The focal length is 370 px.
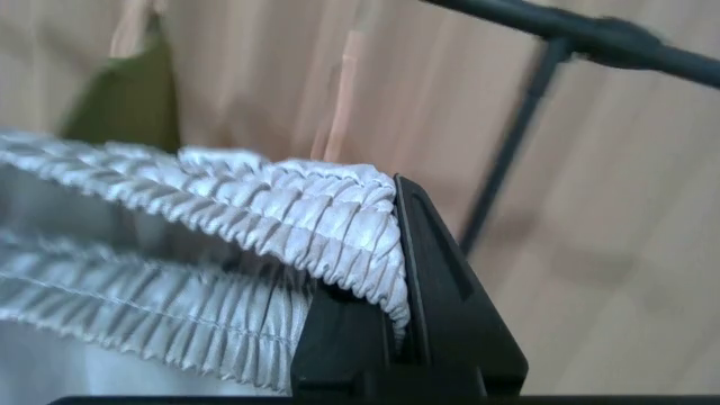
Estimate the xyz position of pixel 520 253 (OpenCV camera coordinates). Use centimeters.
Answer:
(28.0, 8.9, 62.0)

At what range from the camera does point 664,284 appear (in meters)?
0.610

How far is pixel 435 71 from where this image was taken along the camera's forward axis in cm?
52.7

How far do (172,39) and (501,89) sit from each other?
0.495 metres

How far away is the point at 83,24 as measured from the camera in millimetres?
529

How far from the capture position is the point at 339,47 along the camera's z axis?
528 millimetres

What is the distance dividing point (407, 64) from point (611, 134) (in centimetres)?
32.3

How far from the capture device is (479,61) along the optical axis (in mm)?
512

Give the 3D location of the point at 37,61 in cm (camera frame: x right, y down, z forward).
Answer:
(-50.4, -22.2, 56.3)

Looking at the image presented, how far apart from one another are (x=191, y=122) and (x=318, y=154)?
215 millimetres

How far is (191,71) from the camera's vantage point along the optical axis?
1.818 feet

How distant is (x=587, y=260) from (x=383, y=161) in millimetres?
392

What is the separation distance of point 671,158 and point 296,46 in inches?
23.07

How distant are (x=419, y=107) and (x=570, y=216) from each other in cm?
30.9

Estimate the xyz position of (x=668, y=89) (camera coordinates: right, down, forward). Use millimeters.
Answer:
(441, -160, 505)

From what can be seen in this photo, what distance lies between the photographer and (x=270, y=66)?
54.7 cm

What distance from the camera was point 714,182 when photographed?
21.22 inches

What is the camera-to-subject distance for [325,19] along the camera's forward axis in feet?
1.688
